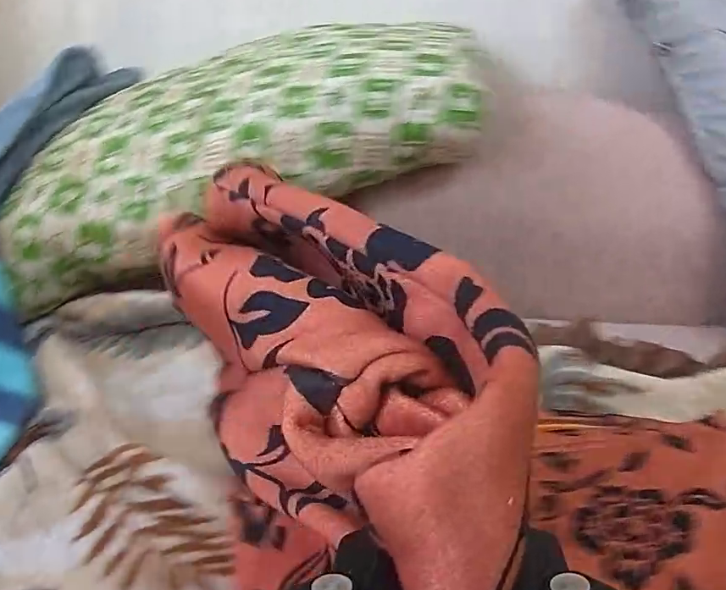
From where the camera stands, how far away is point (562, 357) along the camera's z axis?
40.0 cm

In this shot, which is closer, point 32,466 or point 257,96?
point 32,466

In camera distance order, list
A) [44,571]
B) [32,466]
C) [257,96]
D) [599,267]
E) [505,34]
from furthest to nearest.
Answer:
[505,34], [599,267], [257,96], [32,466], [44,571]

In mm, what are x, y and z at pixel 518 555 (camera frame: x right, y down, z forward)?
(25, 42, 74)

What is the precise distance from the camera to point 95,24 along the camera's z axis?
29.17 inches

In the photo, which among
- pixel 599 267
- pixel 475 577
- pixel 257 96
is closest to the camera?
pixel 475 577

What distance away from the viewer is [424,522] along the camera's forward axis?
2.89 inches

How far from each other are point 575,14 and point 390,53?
0.406 metres

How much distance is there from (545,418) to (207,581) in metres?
0.249

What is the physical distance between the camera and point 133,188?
439mm

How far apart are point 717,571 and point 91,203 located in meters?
0.556

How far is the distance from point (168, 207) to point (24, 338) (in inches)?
7.56

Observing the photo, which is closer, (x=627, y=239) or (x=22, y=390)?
(x=22, y=390)

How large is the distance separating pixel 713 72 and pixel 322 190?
46.0 centimetres

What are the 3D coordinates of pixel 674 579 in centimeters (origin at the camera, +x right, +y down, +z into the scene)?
(16.6, 15.3, 21.3)

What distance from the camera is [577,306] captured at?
526 mm

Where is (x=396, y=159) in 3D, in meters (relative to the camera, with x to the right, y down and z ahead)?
(0.028, -0.125, 0.466)

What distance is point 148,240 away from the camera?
448 millimetres

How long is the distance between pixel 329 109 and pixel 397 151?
0.240ft

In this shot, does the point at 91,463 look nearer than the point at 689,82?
Yes

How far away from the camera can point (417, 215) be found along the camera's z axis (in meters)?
0.518

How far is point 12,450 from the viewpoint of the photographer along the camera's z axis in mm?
334

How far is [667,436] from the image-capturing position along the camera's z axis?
29.8 centimetres
